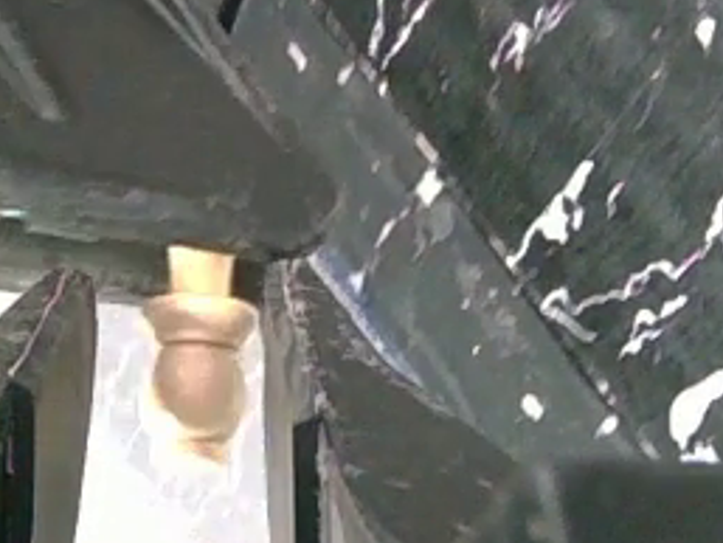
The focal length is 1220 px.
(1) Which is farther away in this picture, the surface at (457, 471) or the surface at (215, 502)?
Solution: The more distant is the surface at (215, 502).
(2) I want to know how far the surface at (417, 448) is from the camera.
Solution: I'd say 0.090 metres.
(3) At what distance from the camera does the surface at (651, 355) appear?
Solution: I'd say 0.343 metres.
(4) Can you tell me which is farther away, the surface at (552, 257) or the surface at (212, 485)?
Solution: My answer is the surface at (212, 485).
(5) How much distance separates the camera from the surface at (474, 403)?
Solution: I'd say 0.404 metres.
